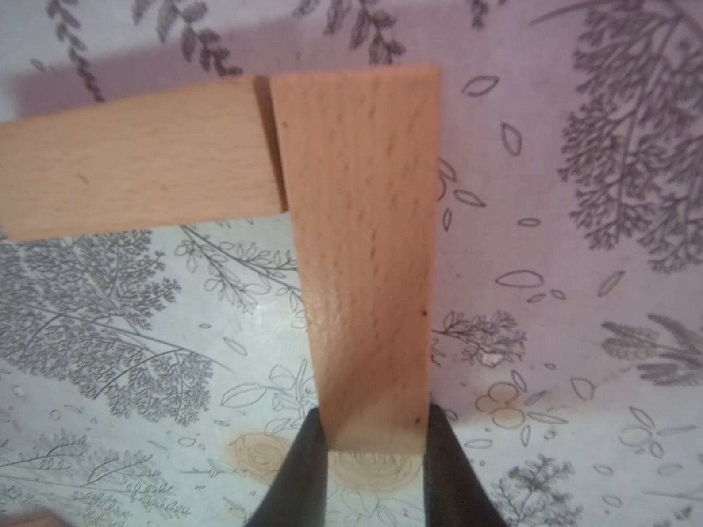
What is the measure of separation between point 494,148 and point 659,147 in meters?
0.033

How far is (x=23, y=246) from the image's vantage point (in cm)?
10.3

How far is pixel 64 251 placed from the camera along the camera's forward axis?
0.100 metres

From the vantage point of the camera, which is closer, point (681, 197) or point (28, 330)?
point (681, 197)

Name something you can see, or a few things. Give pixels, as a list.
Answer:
- plain tan wooden bar (363, 255)

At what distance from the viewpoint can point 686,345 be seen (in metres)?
0.070

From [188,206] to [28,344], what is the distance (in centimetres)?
11.1

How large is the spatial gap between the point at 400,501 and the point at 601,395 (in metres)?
0.082

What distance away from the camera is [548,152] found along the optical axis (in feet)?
0.199

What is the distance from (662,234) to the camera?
0.062 m

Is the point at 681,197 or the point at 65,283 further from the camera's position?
the point at 65,283

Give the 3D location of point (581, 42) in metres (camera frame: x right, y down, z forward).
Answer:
(0.044, -0.039, 0.052)

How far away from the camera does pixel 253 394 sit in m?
0.110

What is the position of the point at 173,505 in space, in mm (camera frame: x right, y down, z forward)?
(-85, 108, 152)

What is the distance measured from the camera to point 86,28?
71 mm

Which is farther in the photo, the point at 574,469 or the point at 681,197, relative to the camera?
the point at 574,469

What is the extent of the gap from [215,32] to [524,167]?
7.2 cm

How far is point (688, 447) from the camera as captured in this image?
0.268ft
